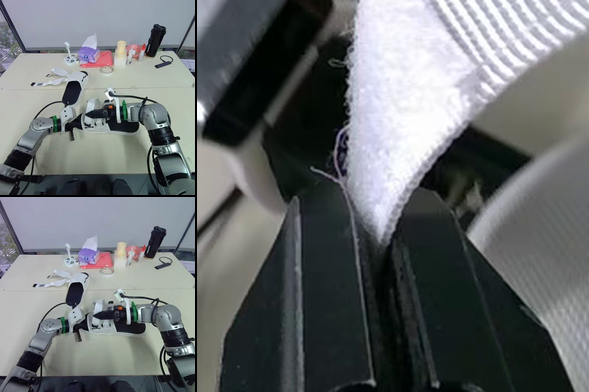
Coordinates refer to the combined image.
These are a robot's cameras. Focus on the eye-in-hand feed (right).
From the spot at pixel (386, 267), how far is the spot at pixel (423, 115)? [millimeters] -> 17
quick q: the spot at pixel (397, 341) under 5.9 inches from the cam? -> Yes.
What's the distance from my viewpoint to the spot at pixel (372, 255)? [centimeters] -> 7.8
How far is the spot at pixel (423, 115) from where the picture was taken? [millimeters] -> 77
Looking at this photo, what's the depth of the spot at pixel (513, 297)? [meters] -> 0.071
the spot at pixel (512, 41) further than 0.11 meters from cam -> No.
